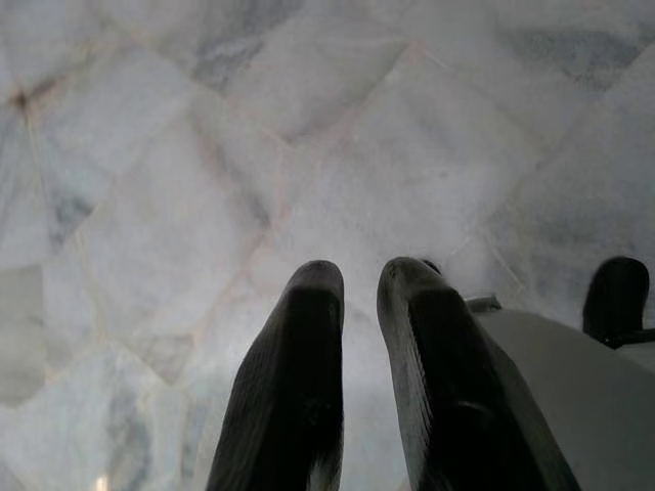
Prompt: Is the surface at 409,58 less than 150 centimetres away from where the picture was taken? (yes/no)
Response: yes

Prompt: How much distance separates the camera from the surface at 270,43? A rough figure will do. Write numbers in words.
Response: seventy centimetres

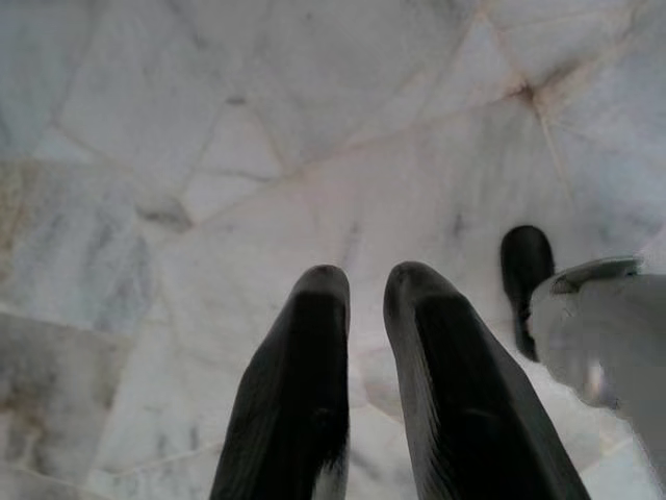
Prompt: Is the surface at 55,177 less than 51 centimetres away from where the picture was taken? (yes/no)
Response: no

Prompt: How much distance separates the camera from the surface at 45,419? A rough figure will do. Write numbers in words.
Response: eighty-nine centimetres

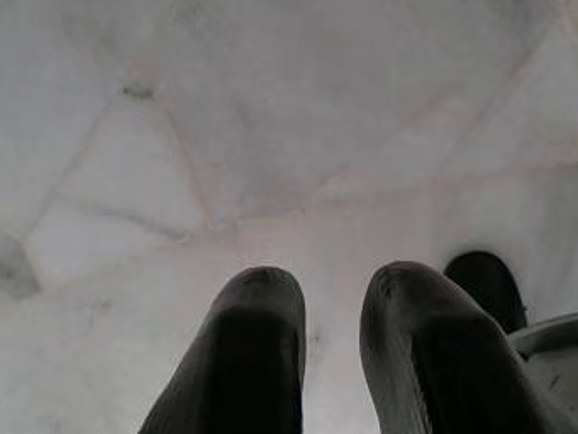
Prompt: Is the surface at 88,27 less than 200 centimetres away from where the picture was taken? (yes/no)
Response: yes

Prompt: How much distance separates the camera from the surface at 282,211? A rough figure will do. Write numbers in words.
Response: sixty-nine centimetres

